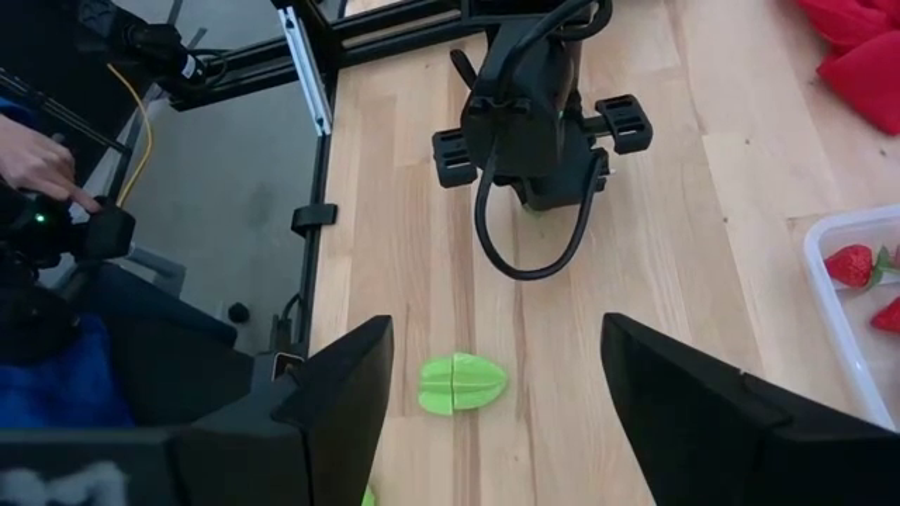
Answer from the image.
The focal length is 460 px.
How far is the green star-shaped fruit in front of your fingers, counting only the direction they point? Tell me briefly.

Something like 9.0 inches.

